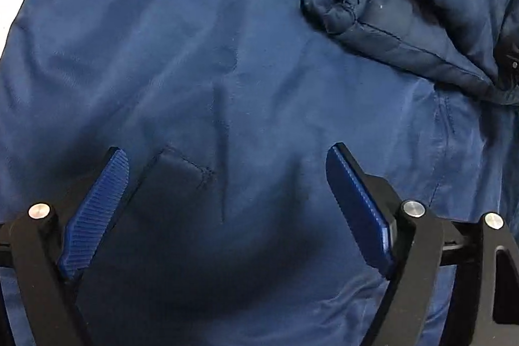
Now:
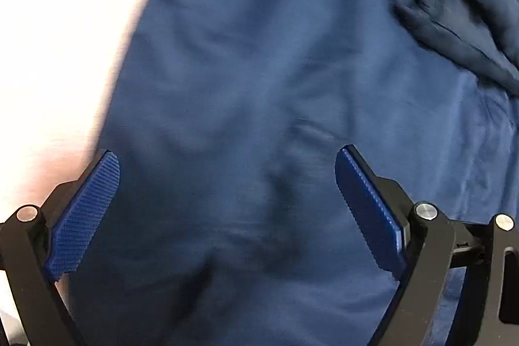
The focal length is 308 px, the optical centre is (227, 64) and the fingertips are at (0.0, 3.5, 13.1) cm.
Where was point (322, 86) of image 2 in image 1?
[188, 112]
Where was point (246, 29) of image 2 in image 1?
[98, 51]
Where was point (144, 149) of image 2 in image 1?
[8, 179]
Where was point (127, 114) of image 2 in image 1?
out of view
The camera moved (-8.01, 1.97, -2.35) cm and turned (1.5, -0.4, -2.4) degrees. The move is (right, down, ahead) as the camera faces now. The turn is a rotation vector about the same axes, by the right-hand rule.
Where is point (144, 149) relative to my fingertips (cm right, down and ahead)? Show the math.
In image 1: (8, 179)
Lens distortion: too large to triangulate
Estimated depth ≈ 14.8 cm
Right of the camera ≈ -4.2 cm
Down from the camera ≈ 4.3 cm
Offset = (right, down, depth) − fingertips = (-4.2, 4.3, 14.8) − (0.0, 3.5, 13.1) = (-4.2, 0.8, 1.7) cm
Between the fingers? no
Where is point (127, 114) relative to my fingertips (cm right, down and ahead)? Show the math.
In image 1: out of view, so can't triangulate
Estimated depth ≈ 15.0 cm
Right of the camera ≈ -5.1 cm
Down from the camera ≈ 2.6 cm
Offset = (right, down, depth) − fingertips = (-5.1, 2.6, 15.0) − (0.0, 3.5, 13.1) = (-5.1, -0.9, 1.9) cm
Between the fingers? no
